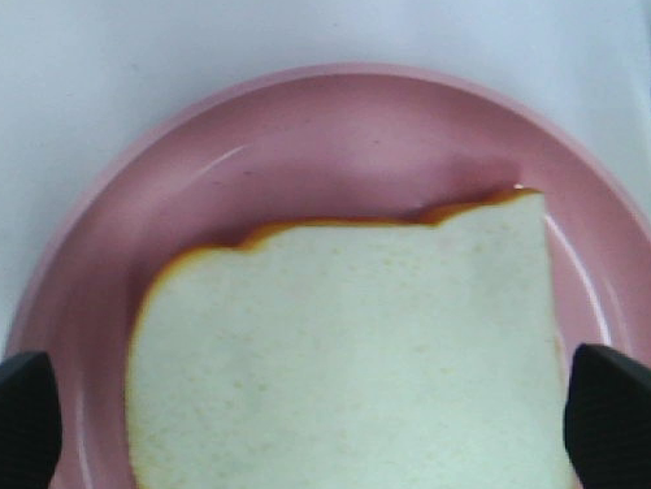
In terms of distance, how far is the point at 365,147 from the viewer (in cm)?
20.3

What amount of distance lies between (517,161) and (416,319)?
63 mm

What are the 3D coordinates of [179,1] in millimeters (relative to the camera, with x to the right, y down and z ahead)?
(-45, -75, 196)

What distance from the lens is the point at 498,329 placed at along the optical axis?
192 millimetres

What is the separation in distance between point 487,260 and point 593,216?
43 millimetres

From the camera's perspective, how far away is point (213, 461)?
174 mm

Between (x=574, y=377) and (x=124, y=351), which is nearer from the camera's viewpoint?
(x=574, y=377)

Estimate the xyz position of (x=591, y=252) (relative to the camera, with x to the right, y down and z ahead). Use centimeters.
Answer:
(8.8, 0.3, 21.5)

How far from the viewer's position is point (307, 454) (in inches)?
7.01

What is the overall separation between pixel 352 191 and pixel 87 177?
8.1cm

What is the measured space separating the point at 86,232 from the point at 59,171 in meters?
0.031

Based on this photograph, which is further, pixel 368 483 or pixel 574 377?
pixel 368 483

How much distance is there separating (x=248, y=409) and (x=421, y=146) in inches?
3.83

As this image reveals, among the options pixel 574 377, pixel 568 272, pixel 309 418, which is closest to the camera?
pixel 574 377

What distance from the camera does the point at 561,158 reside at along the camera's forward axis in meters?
0.200

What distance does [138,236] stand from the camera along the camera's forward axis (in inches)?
7.18

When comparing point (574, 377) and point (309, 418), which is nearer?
point (574, 377)

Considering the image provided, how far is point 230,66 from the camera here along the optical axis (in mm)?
201

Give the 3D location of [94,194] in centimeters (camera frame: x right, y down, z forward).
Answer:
(-6.0, -1.3, 16.5)

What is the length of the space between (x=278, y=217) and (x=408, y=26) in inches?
3.16

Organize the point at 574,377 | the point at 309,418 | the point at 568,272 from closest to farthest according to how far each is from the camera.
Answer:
the point at 574,377 → the point at 309,418 → the point at 568,272

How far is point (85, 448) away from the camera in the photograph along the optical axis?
0.179 meters

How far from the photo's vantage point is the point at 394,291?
0.608ft
